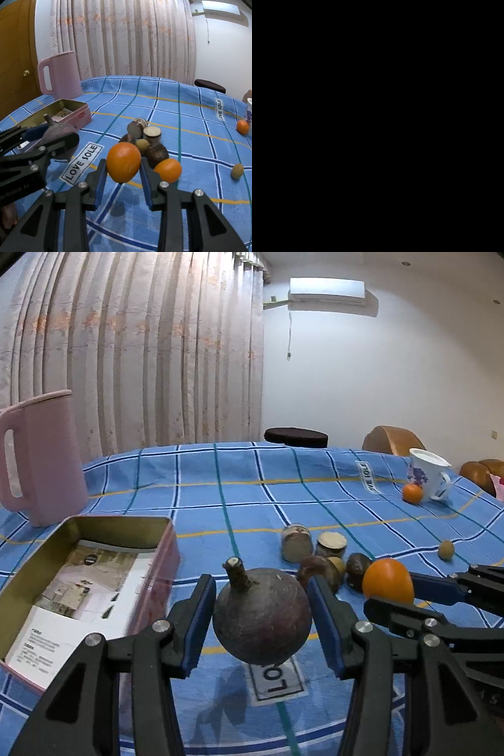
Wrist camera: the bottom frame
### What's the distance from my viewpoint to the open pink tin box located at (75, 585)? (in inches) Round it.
8

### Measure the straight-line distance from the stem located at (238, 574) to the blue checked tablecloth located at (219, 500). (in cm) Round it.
29

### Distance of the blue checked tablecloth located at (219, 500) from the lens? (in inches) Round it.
15

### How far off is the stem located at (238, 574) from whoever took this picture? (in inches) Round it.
4

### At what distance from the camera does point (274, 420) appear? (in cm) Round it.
265

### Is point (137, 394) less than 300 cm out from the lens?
Yes

